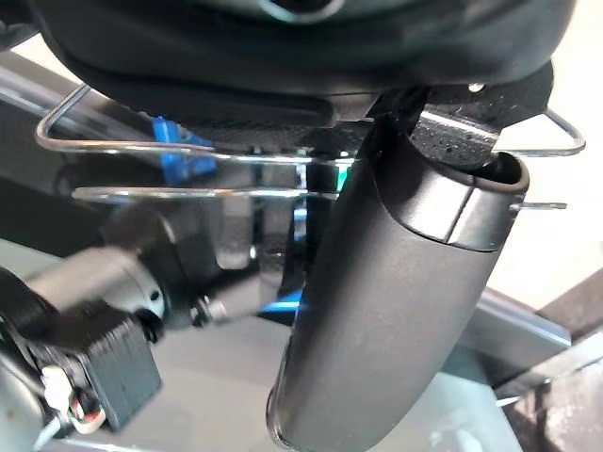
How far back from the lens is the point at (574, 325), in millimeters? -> 858
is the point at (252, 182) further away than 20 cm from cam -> No
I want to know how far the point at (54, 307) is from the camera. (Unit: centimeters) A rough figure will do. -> 12
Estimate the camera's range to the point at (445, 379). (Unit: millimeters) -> 935
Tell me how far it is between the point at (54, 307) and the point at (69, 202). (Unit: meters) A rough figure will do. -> 0.49
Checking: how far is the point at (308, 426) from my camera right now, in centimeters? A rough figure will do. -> 8
